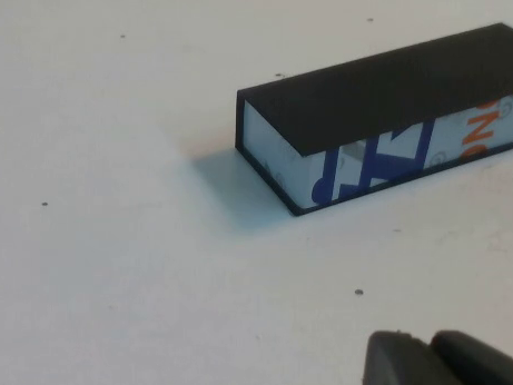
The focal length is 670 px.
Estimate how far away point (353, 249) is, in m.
0.300
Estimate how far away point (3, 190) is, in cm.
35.1
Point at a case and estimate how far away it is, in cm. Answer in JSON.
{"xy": [386, 121], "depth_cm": 31.8}
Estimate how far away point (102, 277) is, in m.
0.304
